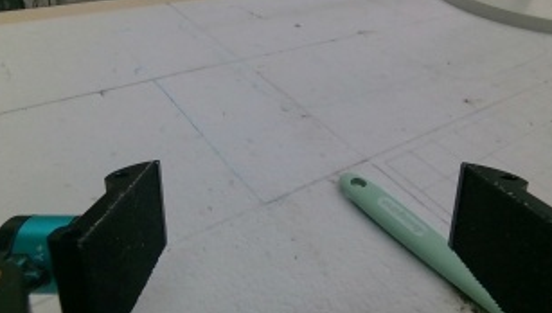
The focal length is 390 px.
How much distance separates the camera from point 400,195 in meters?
0.18

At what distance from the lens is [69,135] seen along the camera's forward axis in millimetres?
197

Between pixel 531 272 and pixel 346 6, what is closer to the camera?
pixel 531 272

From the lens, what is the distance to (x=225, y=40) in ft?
1.00

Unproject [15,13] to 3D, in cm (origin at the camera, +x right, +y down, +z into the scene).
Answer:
(-21.1, -11.6, 31.3)

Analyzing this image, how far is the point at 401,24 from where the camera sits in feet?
1.20

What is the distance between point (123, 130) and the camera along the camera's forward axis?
204mm

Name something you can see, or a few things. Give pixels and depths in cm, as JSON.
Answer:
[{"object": "handle", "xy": [414, 236], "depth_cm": 15.8}]

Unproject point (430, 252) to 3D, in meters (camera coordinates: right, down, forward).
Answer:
(0.061, 0.038, 0.153)

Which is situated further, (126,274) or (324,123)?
(324,123)

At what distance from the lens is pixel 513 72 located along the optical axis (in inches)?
11.95

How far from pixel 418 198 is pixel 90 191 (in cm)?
14.9

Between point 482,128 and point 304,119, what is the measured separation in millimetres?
109

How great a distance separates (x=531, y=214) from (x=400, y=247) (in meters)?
0.09

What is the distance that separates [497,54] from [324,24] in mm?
147

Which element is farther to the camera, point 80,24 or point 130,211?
point 80,24

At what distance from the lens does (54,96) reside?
0.735ft

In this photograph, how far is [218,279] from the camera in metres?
0.14
